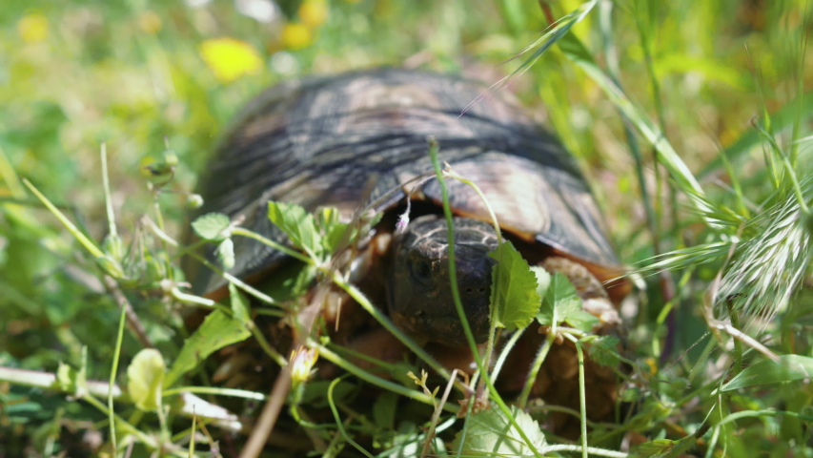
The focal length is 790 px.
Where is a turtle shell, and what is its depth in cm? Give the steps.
Pixel: (394, 152)
Endpoints: (219, 149), (582, 177)
Apparent size = sqrt((582 - 219)^2 + (177 - 149)^2) = 364 px
Actual size ≈ 12.9 cm
Distance from the camera = focal length * actual size / apparent size = 790 * 12.9 / 364 = 28.0 cm
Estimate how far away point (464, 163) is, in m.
0.257
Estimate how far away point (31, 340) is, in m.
0.298
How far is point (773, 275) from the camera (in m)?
0.179
